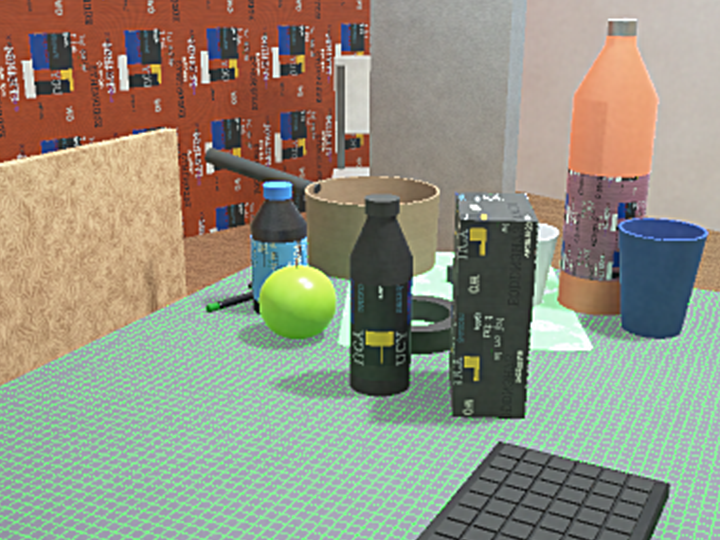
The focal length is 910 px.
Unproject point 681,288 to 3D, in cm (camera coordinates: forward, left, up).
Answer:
(90.7, -32.6, -2.0)

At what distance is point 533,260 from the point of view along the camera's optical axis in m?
0.712

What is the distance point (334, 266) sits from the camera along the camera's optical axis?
1111 mm

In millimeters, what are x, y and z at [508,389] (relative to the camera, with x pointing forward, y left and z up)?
(747, -125, -100)

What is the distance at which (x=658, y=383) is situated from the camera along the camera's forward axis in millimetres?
823

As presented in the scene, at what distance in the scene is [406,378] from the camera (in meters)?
0.805

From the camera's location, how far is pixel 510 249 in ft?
2.332

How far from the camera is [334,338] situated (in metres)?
0.928

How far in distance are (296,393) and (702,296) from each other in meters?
0.530

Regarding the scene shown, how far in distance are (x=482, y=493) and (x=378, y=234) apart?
0.807 ft

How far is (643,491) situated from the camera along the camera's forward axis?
0.616 meters

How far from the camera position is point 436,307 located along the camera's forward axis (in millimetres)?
959

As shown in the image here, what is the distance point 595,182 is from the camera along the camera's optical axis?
37.49 inches

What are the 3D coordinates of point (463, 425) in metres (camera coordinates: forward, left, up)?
(0.745, -0.086, -0.129)
